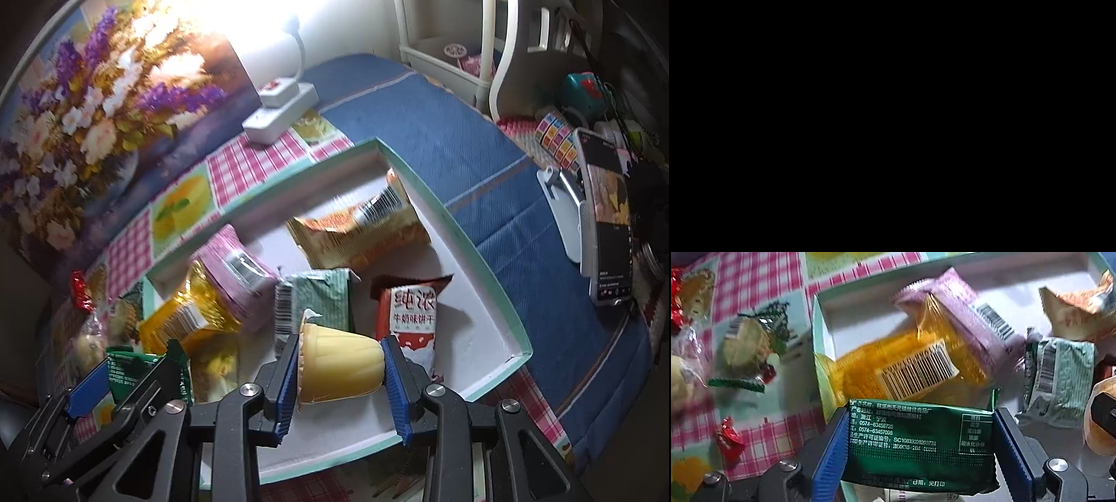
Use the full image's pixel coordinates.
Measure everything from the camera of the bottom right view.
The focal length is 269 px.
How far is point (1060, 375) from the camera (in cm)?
17.4
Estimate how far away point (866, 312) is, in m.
0.24
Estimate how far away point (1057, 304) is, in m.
0.20
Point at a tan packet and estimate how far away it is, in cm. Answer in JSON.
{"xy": [1083, 311], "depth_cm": 18.7}
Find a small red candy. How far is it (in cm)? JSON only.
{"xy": [729, 439], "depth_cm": 18.0}
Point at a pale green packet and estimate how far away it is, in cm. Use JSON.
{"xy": [1061, 381], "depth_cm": 17.3}
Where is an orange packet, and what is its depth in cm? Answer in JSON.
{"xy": [904, 367], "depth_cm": 15.9}
